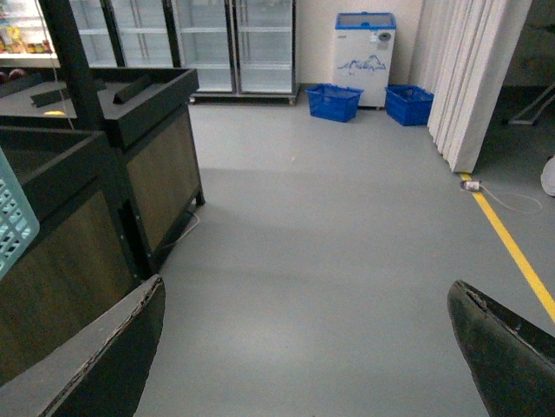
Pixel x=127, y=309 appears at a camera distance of 8.2cm.
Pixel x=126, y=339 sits 7.7cm from the camera.
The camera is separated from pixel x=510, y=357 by 7.6cm.
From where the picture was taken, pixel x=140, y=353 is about 8.4cm away.
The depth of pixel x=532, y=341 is 7.3cm.
